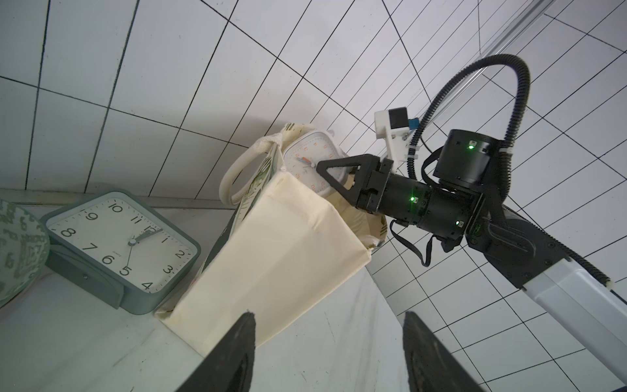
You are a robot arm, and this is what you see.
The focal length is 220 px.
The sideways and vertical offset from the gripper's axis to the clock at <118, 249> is 25 centimeters left and 9 centimeters down.
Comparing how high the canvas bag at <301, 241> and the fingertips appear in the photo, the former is higher.
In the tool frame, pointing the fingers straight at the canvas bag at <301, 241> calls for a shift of 2 centimeters left and 5 centimeters down.
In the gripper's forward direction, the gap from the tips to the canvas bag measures 12 centimeters.
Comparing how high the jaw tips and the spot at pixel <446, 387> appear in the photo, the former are higher.
